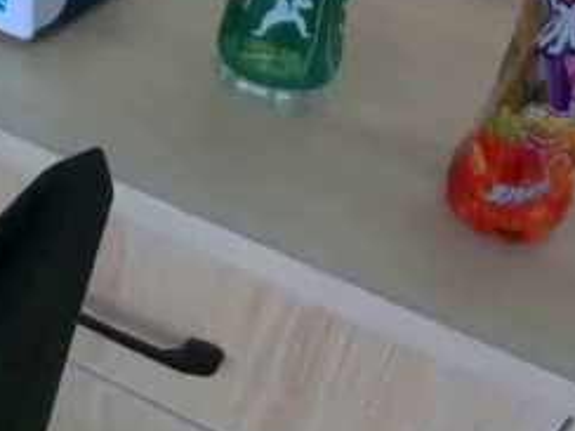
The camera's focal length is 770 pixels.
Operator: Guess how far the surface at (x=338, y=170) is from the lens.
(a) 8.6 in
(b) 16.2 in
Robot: (b)
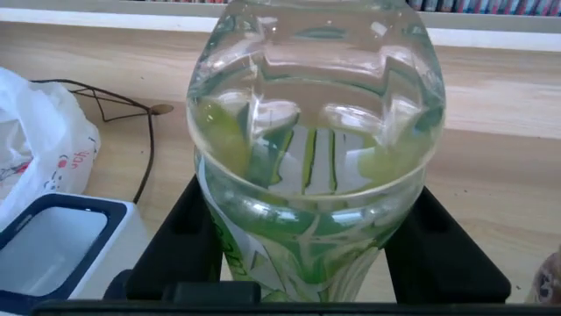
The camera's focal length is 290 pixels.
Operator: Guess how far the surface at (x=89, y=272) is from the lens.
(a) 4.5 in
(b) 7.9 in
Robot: (b)
